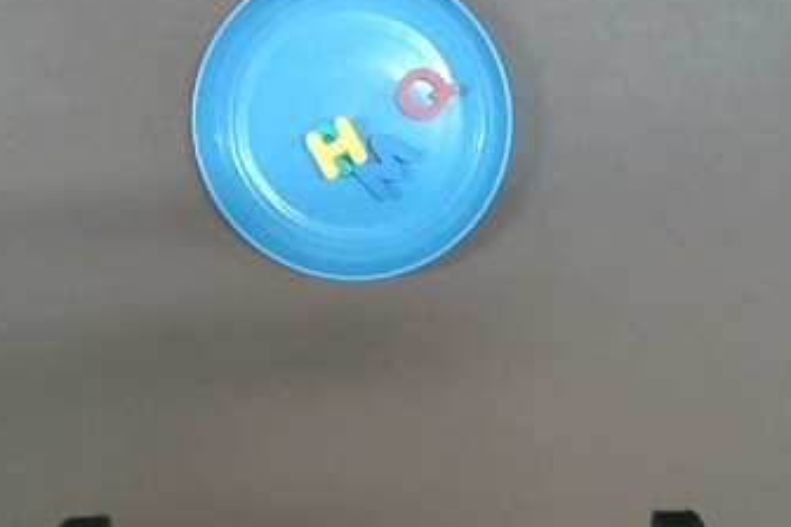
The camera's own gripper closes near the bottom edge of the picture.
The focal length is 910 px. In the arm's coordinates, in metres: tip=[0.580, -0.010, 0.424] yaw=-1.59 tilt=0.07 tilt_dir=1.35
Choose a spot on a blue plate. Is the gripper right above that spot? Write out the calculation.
Blue plate: pixel (342, 43)
Spot straight below the gripper: (465, 223)
Error right in the picture ≈ -0.076 m
Error up in the picture ≈ 0.114 m
Picture right, in the arm's axes = (cos(yaw), sin(yaw)) = (cos(-1.59), sin(-1.59)) = (-0.019, -1.000)
Picture up, in the arm's axes = (-sin(yaw), cos(yaw)) = (1.000, -0.019)
Move = error right · picture right + error up · picture up = -0.076 · (-0.019, -1.000) + 0.114 · (1.000, -0.019) = (0.115, 0.074) m
Target = tip + move = (0.580, -0.010) + (0.115, 0.074) = (0.695, 0.064) m
Length of the move = √(0.115² + 0.074²) = 0.137 m
Lined up (within 0.02 m)? 0.137 ≥ 0.02, so no
